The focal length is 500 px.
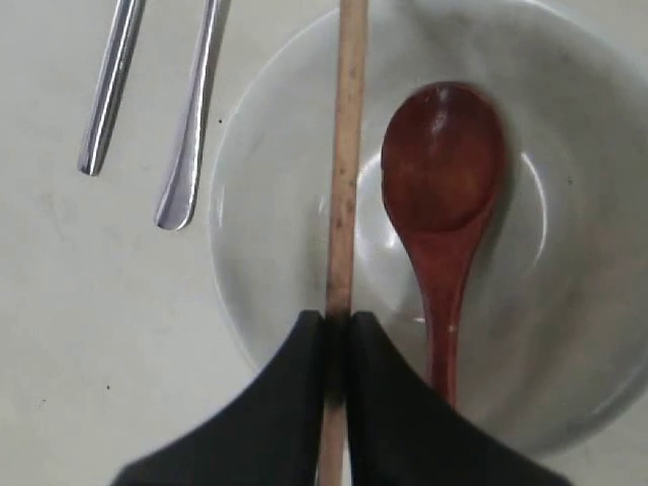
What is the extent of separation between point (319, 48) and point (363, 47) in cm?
2.8

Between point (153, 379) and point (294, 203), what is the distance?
0.399ft

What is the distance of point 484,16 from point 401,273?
0.299 feet

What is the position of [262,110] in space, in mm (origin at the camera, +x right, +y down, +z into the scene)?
(-18, -34, 150)

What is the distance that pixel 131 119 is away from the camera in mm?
229

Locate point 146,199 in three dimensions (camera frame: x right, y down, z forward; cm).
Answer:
(-8.1, -1.1, 22.9)

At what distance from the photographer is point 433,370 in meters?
0.139

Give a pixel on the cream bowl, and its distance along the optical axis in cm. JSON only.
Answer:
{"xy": [263, 201], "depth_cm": 16.6}

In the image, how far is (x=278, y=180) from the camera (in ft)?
0.551

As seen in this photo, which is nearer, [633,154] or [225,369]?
[633,154]

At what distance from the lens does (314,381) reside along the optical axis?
85mm

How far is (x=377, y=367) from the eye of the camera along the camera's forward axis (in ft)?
0.293

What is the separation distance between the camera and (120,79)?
228 millimetres

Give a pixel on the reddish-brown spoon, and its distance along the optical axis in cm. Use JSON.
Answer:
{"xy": [441, 173], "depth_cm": 15.6}

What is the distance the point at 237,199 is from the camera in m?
0.158

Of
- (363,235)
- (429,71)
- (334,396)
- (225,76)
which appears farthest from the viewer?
(225,76)

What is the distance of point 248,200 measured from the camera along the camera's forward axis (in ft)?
0.528

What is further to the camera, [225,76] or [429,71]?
[225,76]

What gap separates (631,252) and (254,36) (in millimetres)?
154
